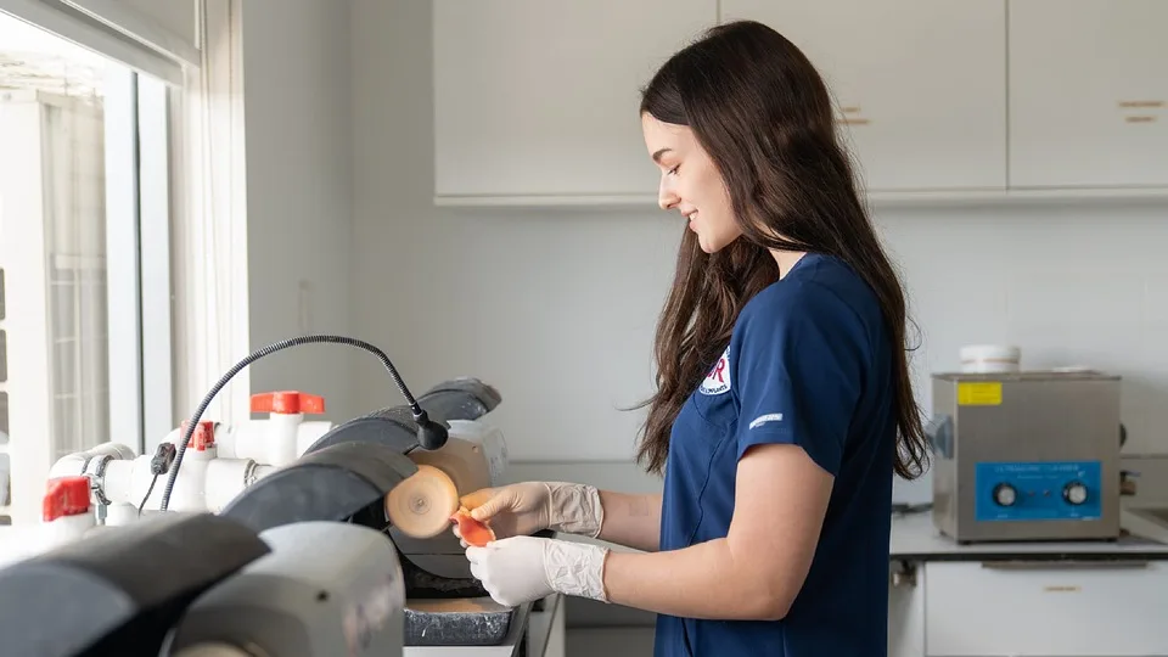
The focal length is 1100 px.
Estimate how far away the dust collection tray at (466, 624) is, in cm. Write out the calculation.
Edge pixels: (404, 621), (511, 621)
Physical span: about 13.4 cm
Span in the image = 511 - 404 = 107 px
Distance from the camera = focal length * physical span / span in the image = 1100 * 13.4 / 107 = 137.8 cm
